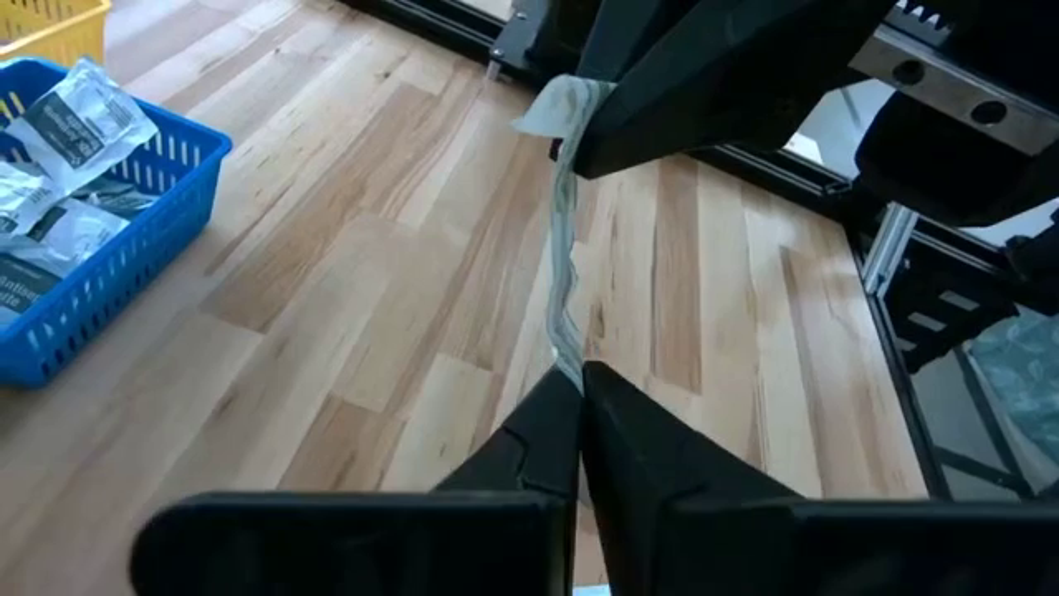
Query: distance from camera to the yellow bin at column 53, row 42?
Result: 11.7 in.
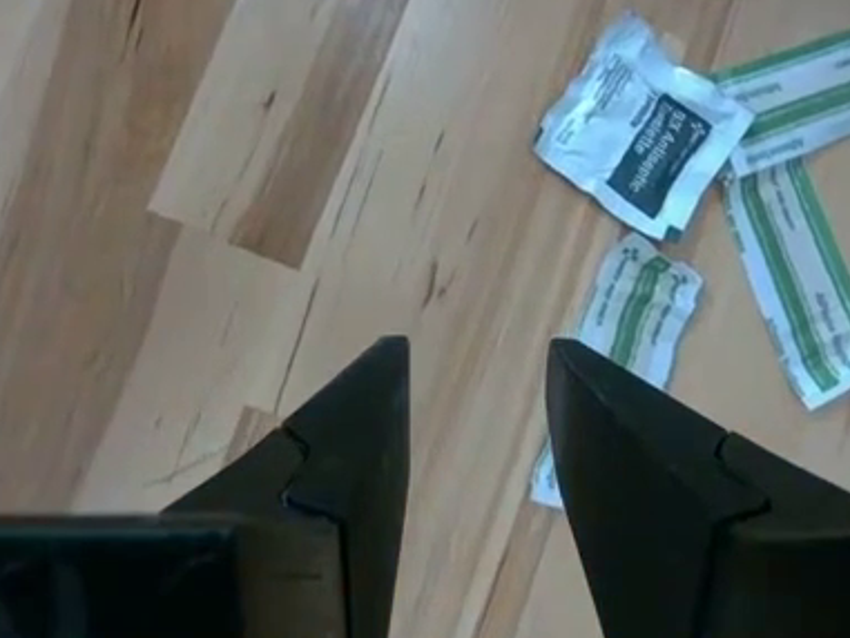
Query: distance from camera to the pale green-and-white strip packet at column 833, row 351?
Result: 9.5 in.
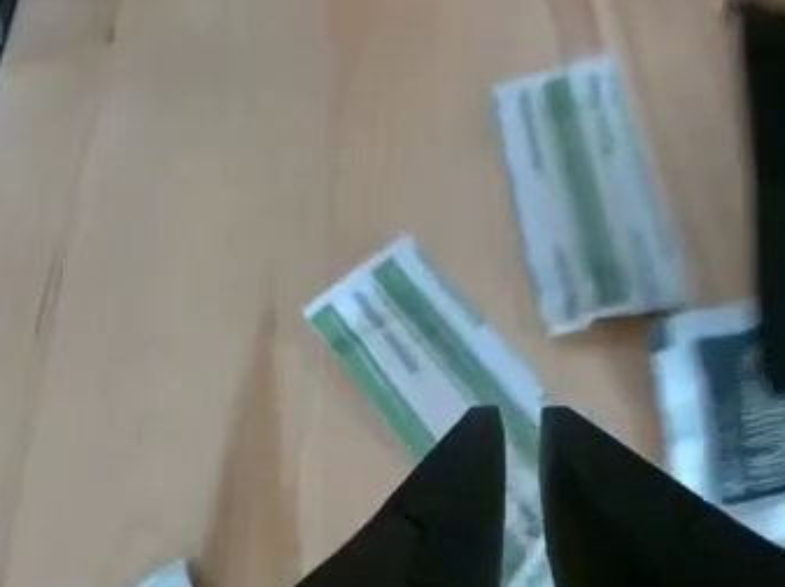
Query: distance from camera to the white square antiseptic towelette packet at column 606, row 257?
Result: 7.5 in.
